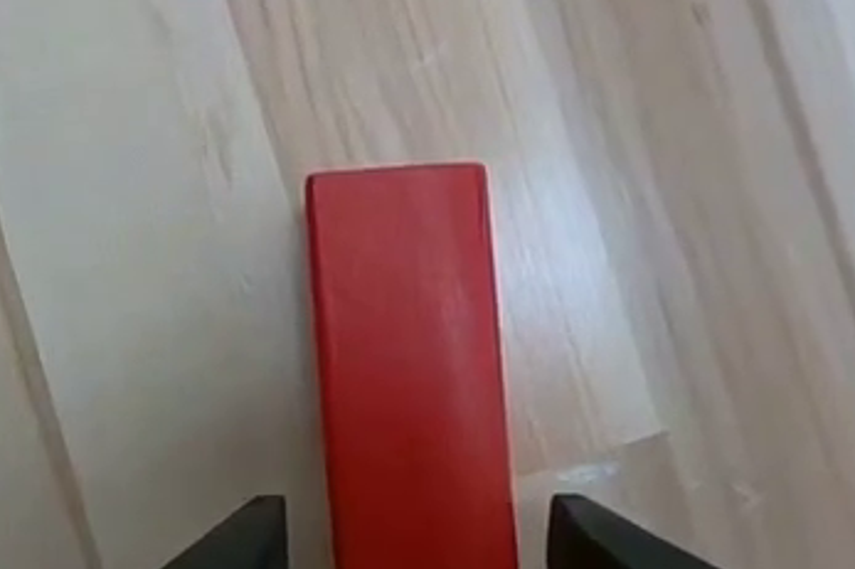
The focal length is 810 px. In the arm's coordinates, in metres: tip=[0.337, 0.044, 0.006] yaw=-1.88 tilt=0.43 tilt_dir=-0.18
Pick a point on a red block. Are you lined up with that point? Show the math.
Red block: pixel (415, 481)
Where the gripper would land: (411, 531)
Offset right in the picture ≈ 0.000 m
Offset up in the picture ≈ 0.007 m
Picture right, in the arm's axes = (cos(yaw), sin(yaw)) = (cos(-1.88), sin(-1.88)) = (-0.304, -0.953)
Picture up, in the arm's axes = (-sin(yaw), cos(yaw)) = (0.953, -0.304)
Move = offset right · picture right + offset up · picture up = 0.000 · (-0.304, -0.953) + 0.007 · (0.953, -0.304) = (0.007, -0.002) m
New position = tip + move = (0.337, 0.044) + (0.007, -0.002) = (0.344, 0.042) m
Length of the move = √(0.007² + (-0.002)²) = 0.007 m
Lined up (within 0.02 m)? 0.007 < 0.02, so yes
